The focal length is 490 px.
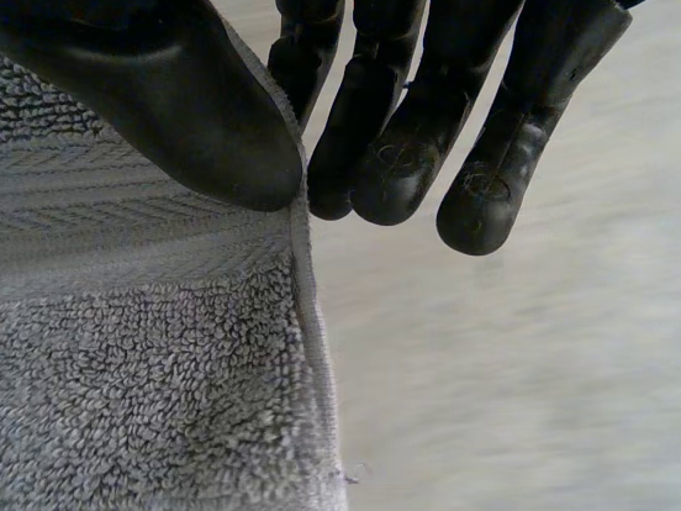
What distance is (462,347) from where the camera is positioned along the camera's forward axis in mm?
518

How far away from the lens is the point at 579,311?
0.52 metres

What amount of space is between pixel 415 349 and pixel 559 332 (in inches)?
6.08

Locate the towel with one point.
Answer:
(117, 384)

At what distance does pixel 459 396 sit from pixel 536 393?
8.0cm

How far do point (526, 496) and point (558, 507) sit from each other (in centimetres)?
3.4

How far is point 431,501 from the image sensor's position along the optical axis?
0.50 meters

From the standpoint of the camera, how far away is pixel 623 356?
0.52 meters

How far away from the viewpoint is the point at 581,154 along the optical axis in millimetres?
542

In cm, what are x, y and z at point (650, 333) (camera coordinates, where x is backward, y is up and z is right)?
(-52.0, -8.3, 32.6)

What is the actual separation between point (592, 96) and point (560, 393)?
327mm

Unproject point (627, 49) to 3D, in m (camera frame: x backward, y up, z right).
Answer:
(-0.553, 0.230, 0.321)

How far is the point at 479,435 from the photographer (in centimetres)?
51.1

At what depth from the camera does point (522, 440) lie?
0.51m

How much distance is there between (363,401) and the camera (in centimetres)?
50.8
